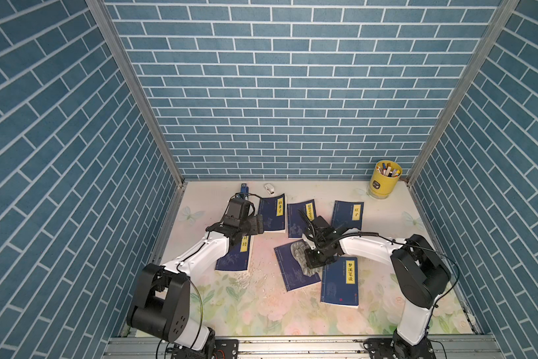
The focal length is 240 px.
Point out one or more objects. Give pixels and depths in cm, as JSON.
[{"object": "yellow pen holder cup", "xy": [383, 182], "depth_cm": 108.7}]
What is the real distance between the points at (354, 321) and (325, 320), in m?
0.097
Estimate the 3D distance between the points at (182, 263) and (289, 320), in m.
0.482
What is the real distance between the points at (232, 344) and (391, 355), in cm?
49.5
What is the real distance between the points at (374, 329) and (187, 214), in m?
0.879
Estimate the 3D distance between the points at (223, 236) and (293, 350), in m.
0.451
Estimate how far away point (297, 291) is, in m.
0.878
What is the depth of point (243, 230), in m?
0.746
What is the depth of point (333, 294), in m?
0.858
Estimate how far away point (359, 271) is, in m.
0.930
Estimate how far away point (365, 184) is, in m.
1.240
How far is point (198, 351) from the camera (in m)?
0.634
